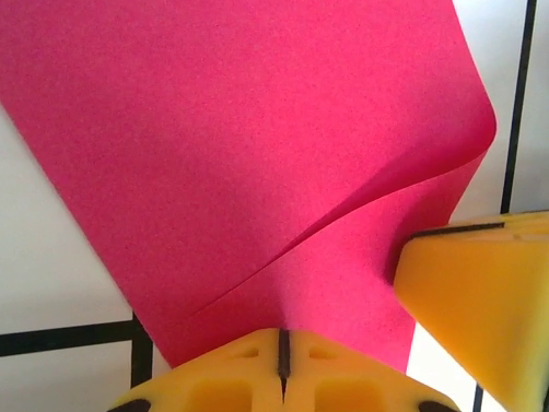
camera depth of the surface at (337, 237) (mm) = 97
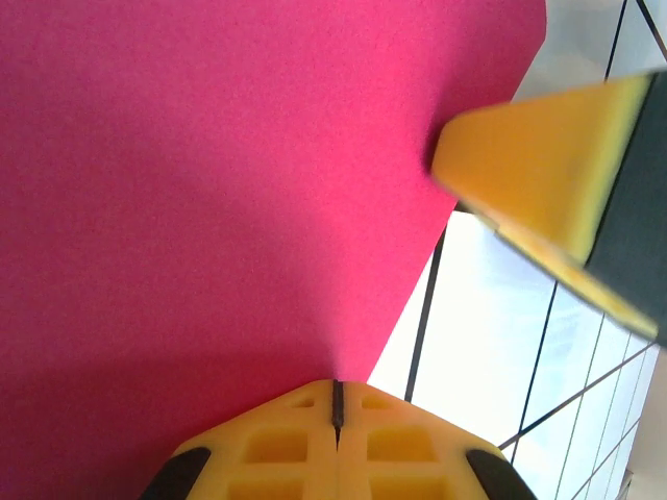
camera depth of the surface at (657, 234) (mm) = 74
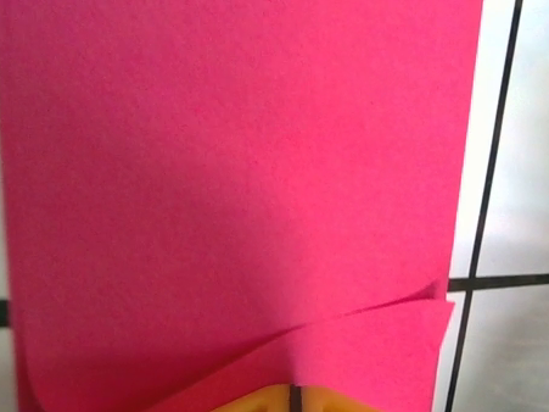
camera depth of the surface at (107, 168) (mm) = 68
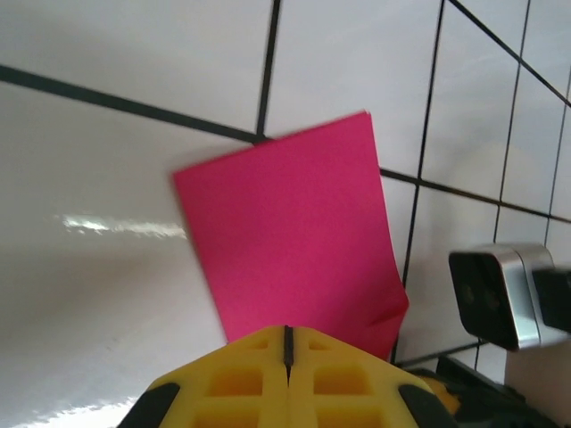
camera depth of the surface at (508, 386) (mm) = 165
